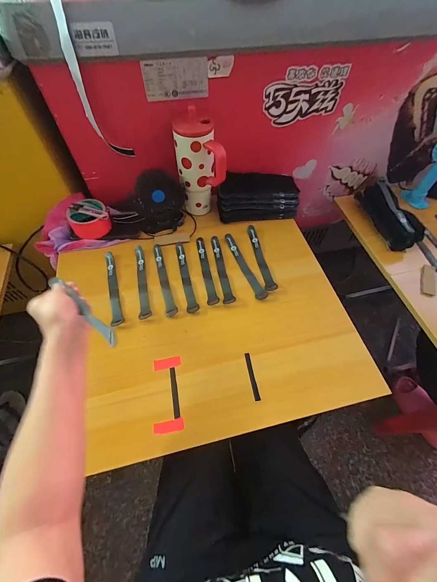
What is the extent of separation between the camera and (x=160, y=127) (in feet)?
1.865

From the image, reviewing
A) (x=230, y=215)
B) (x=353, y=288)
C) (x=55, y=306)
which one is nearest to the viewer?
(x=55, y=306)

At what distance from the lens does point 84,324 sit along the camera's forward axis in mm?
369

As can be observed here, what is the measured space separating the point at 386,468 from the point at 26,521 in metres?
1.057

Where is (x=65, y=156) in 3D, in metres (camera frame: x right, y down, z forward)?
(-0.353, -0.311, 0.589)

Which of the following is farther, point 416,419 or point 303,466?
point 416,419

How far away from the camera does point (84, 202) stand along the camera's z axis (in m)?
0.612

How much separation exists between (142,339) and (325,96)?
2.172 ft

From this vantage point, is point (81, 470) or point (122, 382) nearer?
point (81, 470)

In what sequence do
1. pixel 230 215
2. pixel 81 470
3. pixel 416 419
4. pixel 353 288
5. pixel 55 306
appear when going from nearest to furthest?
pixel 81 470 < pixel 55 306 < pixel 230 215 < pixel 416 419 < pixel 353 288

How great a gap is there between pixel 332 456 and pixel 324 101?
106.2 centimetres

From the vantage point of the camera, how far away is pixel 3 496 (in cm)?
25.9

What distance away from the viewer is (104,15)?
40.3 centimetres

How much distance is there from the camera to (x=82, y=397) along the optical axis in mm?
341

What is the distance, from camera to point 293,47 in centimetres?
47.8

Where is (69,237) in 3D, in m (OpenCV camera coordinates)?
(-0.361, -0.130, 0.618)

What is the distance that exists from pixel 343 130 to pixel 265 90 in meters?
0.240

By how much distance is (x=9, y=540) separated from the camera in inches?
9.46

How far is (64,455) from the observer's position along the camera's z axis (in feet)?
0.965

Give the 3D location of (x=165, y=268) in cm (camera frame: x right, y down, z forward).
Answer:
(-12.4, -5.2, 58.9)

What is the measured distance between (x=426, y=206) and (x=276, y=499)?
0.857 metres

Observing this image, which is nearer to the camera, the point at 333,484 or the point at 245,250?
the point at 245,250

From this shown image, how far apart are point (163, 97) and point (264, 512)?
79.7 centimetres
